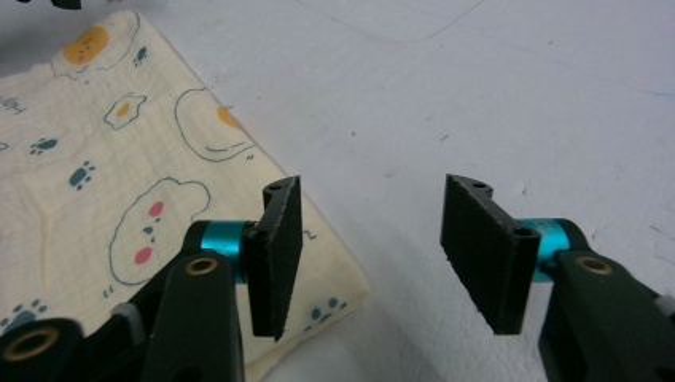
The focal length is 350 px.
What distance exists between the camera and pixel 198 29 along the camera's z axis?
0.267 metres

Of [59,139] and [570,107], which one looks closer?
[570,107]

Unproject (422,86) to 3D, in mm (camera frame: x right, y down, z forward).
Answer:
(46, -56, 185)

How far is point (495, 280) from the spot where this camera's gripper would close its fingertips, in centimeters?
4.7

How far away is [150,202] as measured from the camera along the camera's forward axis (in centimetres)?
17.6

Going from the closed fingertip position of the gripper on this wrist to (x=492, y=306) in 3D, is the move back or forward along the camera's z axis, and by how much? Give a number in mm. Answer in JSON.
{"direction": "back", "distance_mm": 37}

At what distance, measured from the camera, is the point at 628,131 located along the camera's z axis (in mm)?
147

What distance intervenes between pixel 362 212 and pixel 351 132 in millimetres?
47

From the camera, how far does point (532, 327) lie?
0.372 feet

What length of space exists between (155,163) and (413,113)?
0.143 meters

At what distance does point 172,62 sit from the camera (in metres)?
0.246

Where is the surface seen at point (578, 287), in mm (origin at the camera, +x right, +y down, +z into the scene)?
(42, 17, 60)

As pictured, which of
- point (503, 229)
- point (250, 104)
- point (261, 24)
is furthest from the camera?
point (261, 24)

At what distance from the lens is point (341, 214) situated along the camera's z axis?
15.1 centimetres

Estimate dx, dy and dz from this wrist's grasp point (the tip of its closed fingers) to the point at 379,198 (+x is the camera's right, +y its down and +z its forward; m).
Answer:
(0.010, -0.003, 0.039)

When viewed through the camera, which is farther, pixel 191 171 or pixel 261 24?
pixel 261 24

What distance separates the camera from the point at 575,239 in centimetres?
7.5

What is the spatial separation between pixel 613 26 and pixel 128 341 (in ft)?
0.821

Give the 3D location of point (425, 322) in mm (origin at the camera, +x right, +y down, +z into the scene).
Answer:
(31, 46, 120)

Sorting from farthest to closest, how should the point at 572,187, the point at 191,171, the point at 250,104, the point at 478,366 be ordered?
the point at 250,104, the point at 191,171, the point at 572,187, the point at 478,366

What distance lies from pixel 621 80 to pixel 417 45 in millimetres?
103

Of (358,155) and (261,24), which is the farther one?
(261,24)

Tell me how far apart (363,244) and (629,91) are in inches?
5.61

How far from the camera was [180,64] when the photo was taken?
9.54 inches

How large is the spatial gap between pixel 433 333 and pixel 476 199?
0.058 metres

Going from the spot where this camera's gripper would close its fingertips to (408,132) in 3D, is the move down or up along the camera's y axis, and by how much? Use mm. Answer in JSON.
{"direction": "up", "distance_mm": 35}

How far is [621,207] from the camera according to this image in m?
0.130
